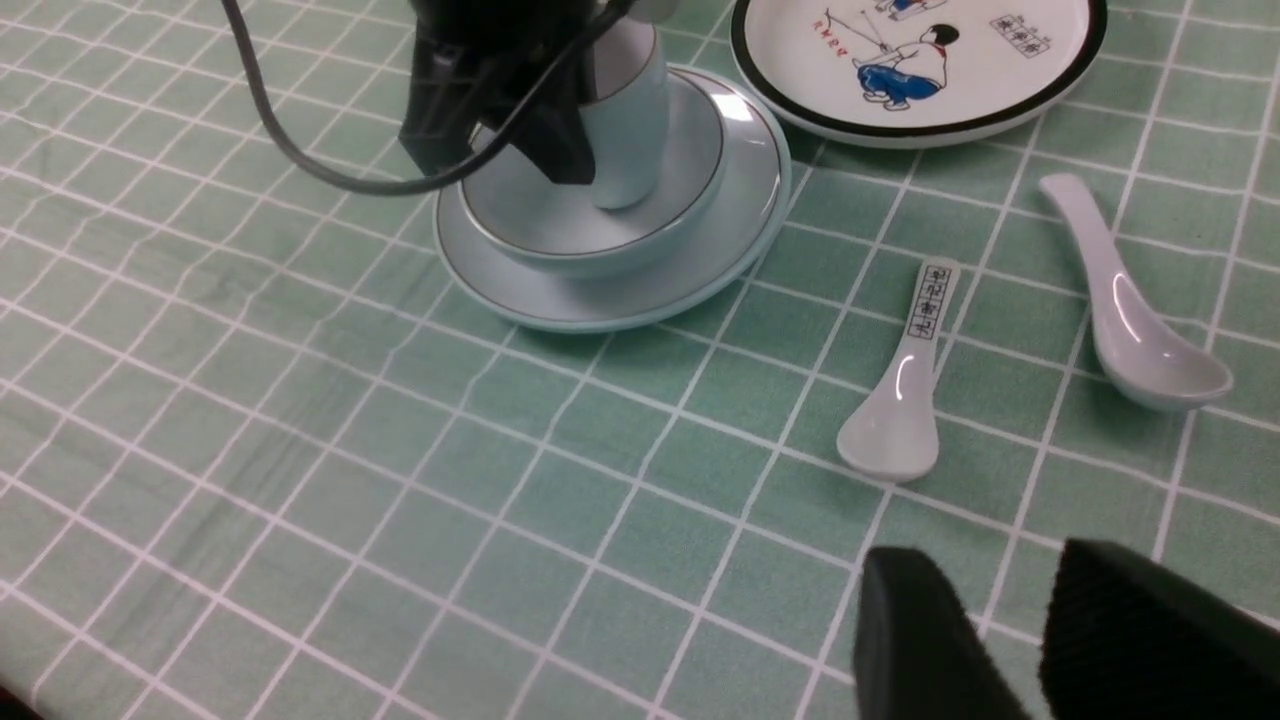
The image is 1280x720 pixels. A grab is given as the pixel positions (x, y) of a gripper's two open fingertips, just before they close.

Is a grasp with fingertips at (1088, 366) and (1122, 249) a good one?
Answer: No

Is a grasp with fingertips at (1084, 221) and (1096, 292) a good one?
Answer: No

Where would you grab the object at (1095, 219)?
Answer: [[1052, 312], [1153, 283]]

